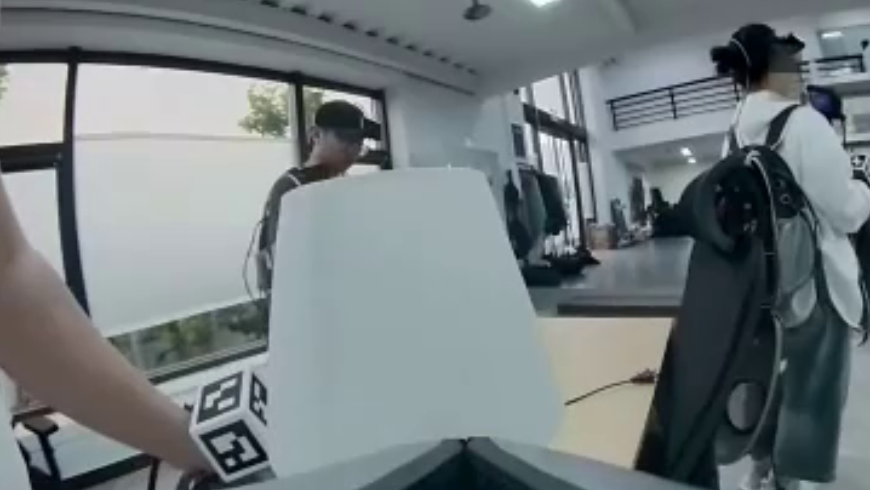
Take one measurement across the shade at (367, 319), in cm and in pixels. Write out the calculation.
True size ≈ 15.7 cm
Edges: (269, 332), (529, 298)
Size in the image = √((529 - 269)² + (332 - 298)²) = 262 px
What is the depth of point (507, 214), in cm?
426.7
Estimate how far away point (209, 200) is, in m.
2.31
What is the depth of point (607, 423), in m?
0.52
